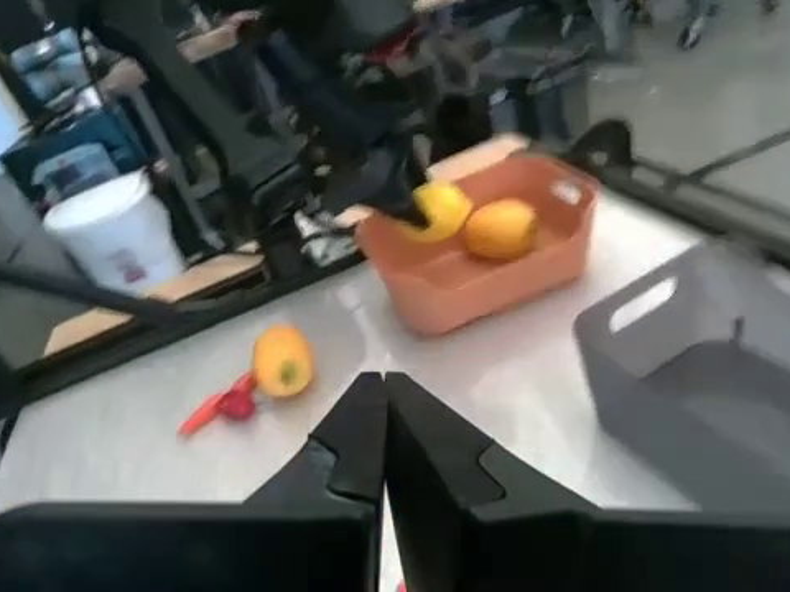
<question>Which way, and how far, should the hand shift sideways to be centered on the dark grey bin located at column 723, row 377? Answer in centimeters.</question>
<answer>right by 25.6</answer>
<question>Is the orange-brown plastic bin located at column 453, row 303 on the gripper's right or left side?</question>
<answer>right</answer>
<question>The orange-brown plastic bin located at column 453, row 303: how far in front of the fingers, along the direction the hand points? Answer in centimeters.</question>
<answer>34.2</answer>
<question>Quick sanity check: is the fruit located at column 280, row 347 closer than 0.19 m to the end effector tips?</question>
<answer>No</answer>
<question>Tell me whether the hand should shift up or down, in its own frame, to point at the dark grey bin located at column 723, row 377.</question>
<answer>down</answer>
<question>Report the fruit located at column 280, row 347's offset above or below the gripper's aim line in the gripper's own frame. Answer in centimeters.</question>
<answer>down by 15.2</answer>
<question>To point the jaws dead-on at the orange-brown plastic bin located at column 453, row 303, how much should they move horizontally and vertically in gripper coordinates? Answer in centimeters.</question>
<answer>right by 9.2 / down by 11.3</answer>
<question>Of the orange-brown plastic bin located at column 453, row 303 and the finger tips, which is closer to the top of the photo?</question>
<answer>The orange-brown plastic bin located at column 453, row 303</answer>
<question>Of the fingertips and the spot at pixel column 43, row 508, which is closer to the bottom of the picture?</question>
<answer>The spot at pixel column 43, row 508</answer>
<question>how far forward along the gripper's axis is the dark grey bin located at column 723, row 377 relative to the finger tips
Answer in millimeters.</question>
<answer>227</answer>
